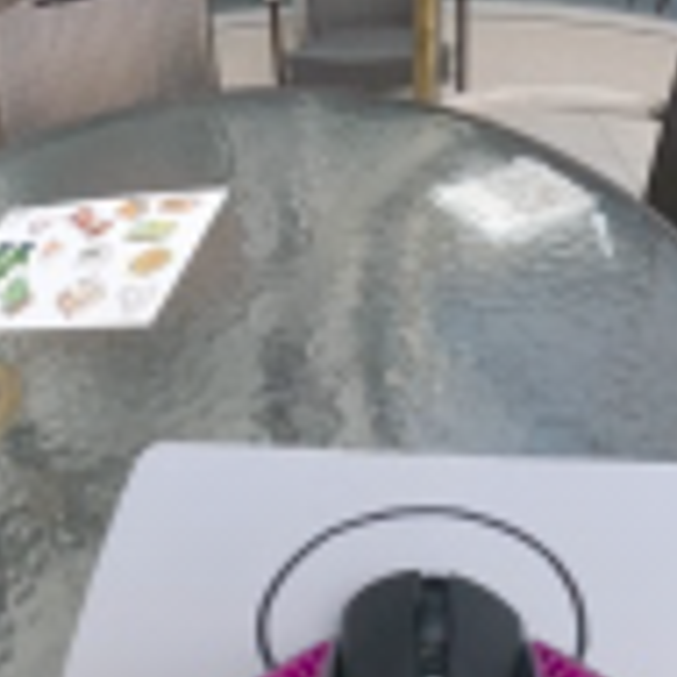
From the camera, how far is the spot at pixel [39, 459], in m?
It's 0.279 metres away.
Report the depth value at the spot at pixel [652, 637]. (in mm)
Maybe 183 millimetres.
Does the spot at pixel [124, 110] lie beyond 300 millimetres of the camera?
Yep.
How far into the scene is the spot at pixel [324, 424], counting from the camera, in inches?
Close to 11.0 inches.
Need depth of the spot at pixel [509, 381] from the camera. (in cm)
Maybe 28.7 centimetres.
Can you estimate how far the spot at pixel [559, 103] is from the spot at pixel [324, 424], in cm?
My estimate is 76.4 centimetres.
